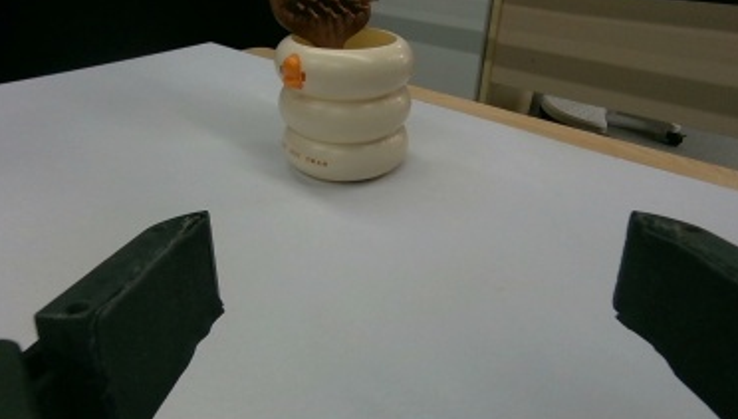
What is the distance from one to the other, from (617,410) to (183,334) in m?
0.19

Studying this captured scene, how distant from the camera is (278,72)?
0.985 feet

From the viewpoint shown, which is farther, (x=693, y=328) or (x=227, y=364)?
(x=227, y=364)

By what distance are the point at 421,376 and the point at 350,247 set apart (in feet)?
0.32

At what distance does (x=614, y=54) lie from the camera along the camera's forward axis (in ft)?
4.09

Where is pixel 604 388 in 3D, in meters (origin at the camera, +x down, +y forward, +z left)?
(0.080, 0.191, -0.105)

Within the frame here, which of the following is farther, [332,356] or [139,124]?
[139,124]

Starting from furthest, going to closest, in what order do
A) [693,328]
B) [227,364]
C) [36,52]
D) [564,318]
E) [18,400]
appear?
1. [36,52]
2. [564,318]
3. [227,364]
4. [693,328]
5. [18,400]

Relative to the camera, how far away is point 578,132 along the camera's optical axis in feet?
1.54

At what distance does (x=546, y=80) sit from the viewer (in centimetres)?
140.6

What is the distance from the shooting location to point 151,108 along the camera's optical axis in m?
0.46

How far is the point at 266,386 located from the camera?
0.627ft

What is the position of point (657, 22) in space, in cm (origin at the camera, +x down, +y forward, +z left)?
(-50.9, 114.2, -78.7)

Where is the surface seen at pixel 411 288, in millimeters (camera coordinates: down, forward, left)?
(44, 242, -24)

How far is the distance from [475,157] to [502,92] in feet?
4.66

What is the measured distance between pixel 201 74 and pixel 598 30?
1.18 m

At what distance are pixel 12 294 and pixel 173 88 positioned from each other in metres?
0.34

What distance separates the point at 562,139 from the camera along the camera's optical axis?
446 mm

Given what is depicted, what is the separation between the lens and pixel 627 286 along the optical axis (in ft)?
0.29

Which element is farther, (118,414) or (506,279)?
(506,279)

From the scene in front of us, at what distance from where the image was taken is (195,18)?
3.478 ft

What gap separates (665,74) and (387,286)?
133.0cm

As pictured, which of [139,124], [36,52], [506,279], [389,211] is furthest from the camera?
[36,52]
